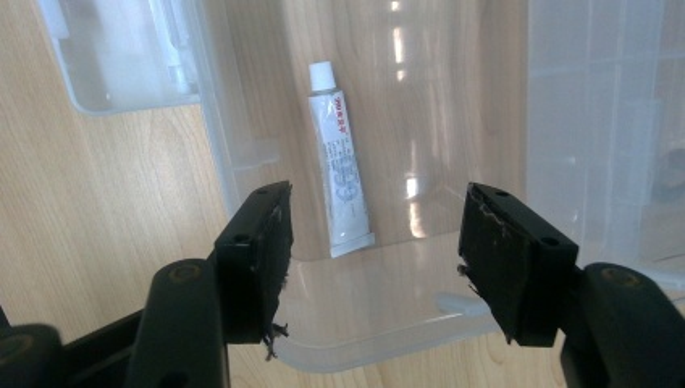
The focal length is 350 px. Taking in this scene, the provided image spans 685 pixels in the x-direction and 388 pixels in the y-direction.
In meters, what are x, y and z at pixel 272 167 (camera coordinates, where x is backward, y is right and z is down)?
(-0.235, -0.047, -0.018)

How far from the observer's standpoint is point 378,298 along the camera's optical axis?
0.911ft

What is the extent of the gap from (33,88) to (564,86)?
13.63 inches

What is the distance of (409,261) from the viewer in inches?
10.78

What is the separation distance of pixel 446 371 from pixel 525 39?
0.905ft

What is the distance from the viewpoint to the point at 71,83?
0.111 meters

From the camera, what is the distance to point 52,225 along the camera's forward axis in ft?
0.720

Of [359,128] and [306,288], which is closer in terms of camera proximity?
[359,128]

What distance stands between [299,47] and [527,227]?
0.608 feet

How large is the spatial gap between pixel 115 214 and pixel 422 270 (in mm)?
222

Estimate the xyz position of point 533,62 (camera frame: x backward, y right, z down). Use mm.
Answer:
(-249, 137, -94)

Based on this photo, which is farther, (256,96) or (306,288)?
(306,288)

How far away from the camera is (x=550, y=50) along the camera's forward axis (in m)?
0.249

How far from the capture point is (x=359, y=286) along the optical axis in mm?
272

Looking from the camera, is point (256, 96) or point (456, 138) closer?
point (256, 96)

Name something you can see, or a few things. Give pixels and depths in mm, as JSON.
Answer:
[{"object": "white tube", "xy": [340, 170], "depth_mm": 239}, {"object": "box", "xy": [380, 298], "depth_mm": 278}]

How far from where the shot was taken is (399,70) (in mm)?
233

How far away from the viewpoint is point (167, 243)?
23.6 centimetres
